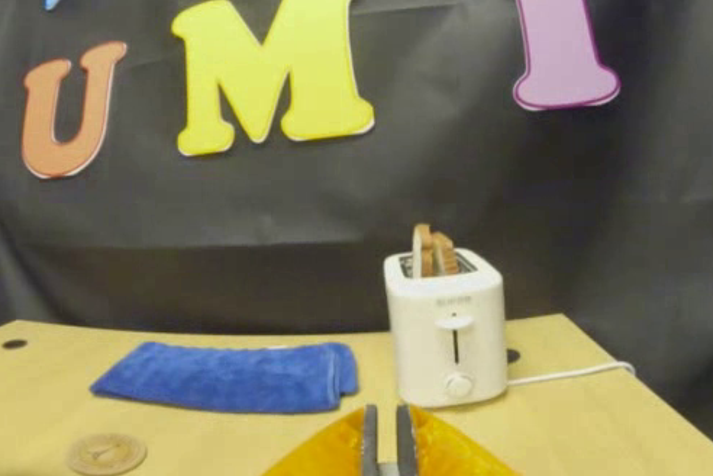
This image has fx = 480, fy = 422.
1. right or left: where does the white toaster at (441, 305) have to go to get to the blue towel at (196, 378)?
Left
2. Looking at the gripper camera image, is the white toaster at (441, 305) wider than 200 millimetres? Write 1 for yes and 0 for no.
0
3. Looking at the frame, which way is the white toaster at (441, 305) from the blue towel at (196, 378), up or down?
Up
